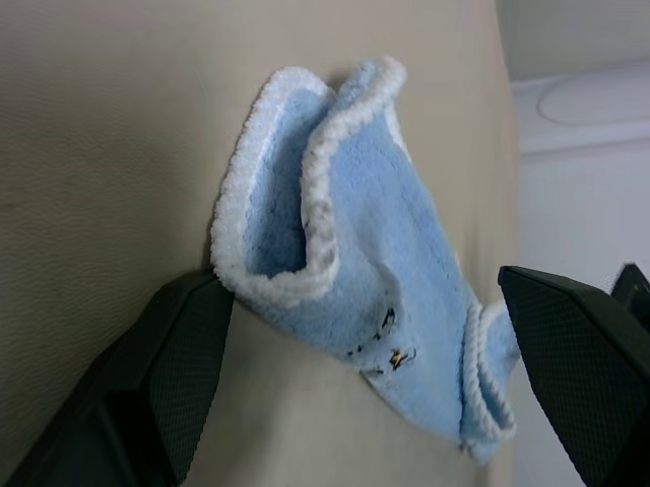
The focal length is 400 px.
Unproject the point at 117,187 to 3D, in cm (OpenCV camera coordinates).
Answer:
(-3.8, -1.1, 7.3)

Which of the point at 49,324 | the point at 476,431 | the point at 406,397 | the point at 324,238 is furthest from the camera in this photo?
the point at 476,431

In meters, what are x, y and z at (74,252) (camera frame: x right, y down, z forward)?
(-0.043, 0.001, 0.067)

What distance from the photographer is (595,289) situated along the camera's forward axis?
0.077 metres

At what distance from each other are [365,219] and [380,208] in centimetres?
1.6

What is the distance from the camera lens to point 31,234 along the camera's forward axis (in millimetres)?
62

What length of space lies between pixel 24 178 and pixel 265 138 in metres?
0.051

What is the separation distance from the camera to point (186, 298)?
7.0 cm

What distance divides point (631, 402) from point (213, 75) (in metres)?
0.102

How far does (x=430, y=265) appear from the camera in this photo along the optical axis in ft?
0.650

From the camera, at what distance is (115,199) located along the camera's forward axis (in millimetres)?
73

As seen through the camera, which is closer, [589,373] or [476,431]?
[589,373]

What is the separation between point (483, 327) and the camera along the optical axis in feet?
0.847

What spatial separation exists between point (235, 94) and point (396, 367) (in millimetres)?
111

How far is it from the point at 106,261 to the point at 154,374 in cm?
2.5

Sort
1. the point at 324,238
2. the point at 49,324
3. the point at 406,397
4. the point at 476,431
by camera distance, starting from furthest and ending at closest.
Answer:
the point at 476,431 > the point at 406,397 > the point at 324,238 > the point at 49,324

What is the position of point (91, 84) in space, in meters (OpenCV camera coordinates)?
(-0.041, -0.028, 0.070)

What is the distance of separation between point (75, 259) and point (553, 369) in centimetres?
9.2

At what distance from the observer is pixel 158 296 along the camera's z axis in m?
0.075

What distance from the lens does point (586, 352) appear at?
0.228 feet

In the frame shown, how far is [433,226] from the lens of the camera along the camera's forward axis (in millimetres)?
197

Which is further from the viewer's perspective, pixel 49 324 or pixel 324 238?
pixel 324 238

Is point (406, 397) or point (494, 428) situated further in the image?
point (494, 428)
